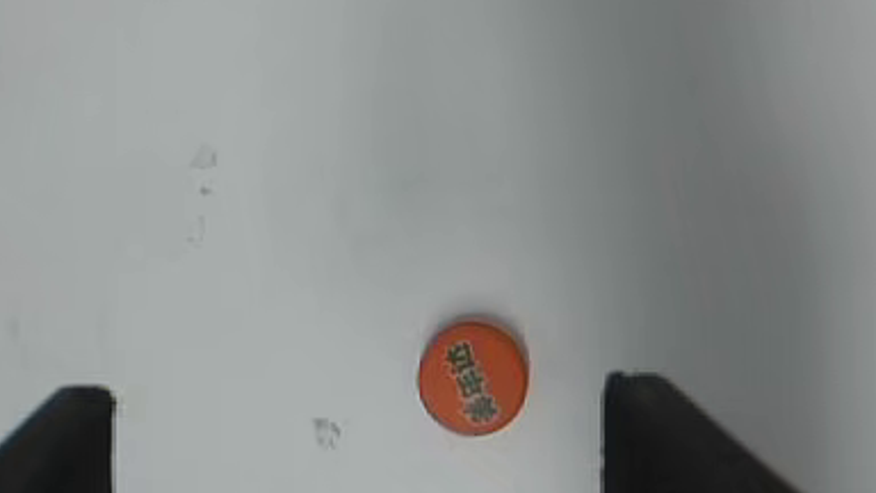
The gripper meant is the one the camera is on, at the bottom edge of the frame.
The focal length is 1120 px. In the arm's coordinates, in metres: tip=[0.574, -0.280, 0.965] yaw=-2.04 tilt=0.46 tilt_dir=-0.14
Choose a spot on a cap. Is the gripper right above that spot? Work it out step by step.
Cap: at (473, 377)
Going straight down, the gripper lands at: (452, 338)
Error right in the picture ≈ 0.005 m
Error up in the picture ≈ -0.010 m
Picture right, in the arm's axes = (cos(yaw), sin(yaw)) = (cos(-2.04), sin(-2.04)) = (-0.452, -0.892)
Picture up, in the arm's axes = (-sin(yaw), cos(yaw)) = (0.892, -0.452)
Move = error right * picture right + error up * picture up = 0.005 * (-0.452, -0.892) + (-0.010) * (0.892, -0.452) = (-0.011, 0.000) m
New position = tip + move = (0.574, -0.280) + (-0.011, 0.000) = (0.563, -0.280) m
Length of the move = sqrt((-0.011)^2 + 0.000^2) = 0.011 m
Lined up (within 0.02 m)? 0.011 < 0.02, so yes
